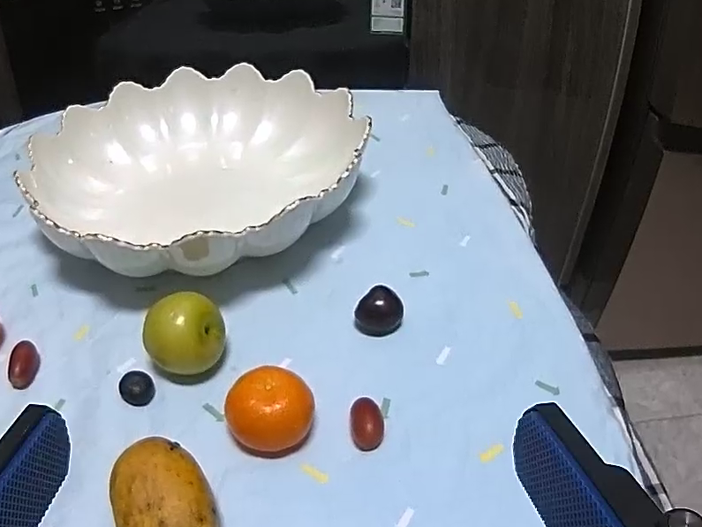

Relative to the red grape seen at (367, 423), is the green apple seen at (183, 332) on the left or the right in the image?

left

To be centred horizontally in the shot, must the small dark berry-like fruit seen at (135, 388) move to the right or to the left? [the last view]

right

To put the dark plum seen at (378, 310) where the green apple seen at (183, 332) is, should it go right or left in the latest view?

left

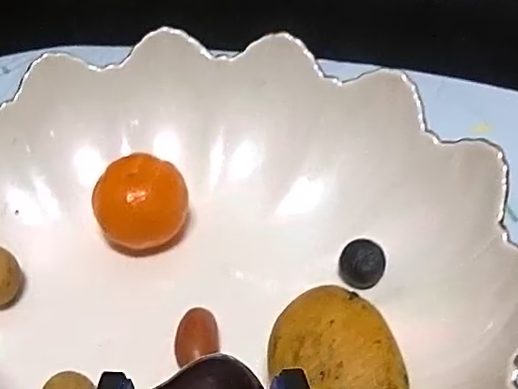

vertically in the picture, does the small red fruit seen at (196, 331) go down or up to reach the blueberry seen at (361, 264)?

up

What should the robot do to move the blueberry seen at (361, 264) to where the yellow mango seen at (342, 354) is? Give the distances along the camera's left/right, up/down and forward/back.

left by 0.8 inches, down by 1.1 inches, back by 2.2 inches

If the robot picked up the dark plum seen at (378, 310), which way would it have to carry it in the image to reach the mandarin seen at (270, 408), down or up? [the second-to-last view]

down

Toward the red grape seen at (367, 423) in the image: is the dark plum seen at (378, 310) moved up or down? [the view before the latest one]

down

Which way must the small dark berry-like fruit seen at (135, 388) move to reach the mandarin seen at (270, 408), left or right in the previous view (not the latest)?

right

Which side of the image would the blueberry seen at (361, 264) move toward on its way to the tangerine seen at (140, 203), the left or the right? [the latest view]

left

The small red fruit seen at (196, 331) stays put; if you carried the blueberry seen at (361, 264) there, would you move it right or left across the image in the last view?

left

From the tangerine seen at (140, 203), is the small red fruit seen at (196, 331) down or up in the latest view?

down

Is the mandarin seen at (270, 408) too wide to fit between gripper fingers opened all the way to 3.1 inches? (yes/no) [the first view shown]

no

